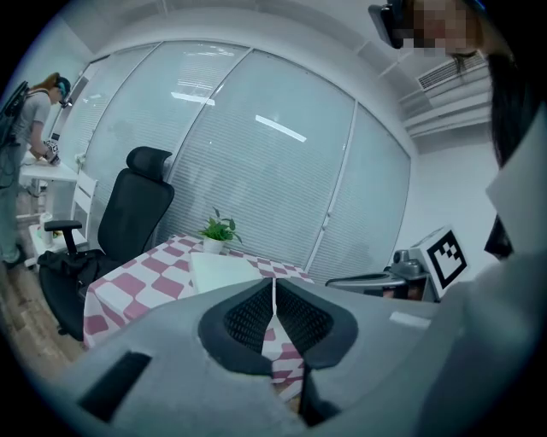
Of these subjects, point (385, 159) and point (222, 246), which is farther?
point (385, 159)

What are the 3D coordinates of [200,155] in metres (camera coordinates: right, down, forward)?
(-0.456, -0.377, 0.692)

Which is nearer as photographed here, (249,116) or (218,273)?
(218,273)

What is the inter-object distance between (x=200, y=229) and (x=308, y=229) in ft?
2.364

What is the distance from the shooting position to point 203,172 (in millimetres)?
709

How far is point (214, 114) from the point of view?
0.676 metres

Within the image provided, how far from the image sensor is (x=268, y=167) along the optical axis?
2.592 ft

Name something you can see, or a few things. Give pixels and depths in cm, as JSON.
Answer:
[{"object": "folder", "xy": [224, 272], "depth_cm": 38.5}]

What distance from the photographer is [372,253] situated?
1068mm

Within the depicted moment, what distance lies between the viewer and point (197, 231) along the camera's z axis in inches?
28.84

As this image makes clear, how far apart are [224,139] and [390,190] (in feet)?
5.193

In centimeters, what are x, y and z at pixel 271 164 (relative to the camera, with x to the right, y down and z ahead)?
(-1.8, -33.5, 79.1)

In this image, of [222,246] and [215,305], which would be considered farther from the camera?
[222,246]

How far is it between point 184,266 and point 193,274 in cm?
12.4

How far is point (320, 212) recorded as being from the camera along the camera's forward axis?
898 millimetres

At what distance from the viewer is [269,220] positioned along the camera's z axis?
82.5 centimetres

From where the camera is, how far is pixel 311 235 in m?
0.900

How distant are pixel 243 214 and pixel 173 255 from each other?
1.476 ft
